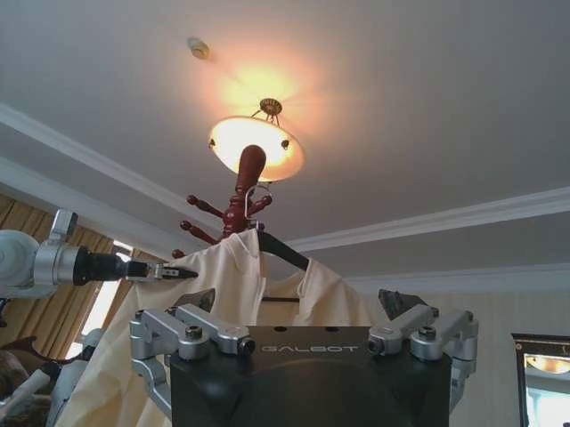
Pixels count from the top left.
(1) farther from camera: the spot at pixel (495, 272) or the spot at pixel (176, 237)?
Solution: the spot at pixel (176, 237)
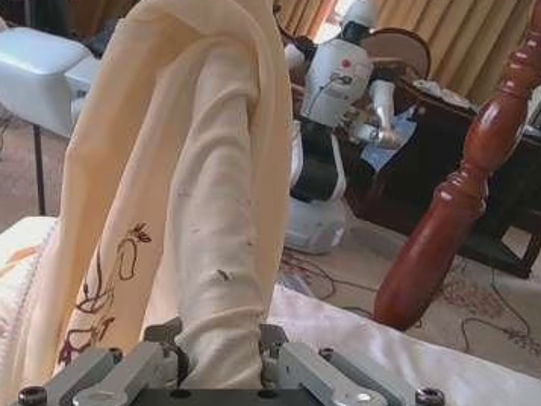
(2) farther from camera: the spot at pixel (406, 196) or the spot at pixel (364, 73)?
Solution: the spot at pixel (406, 196)
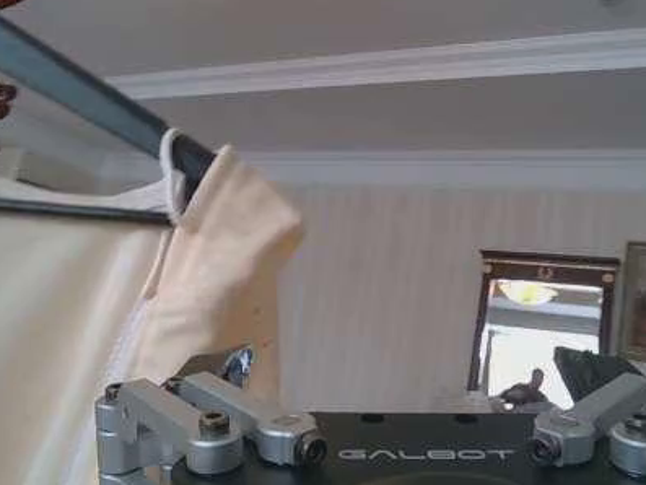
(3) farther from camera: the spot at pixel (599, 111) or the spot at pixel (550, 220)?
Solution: the spot at pixel (550, 220)
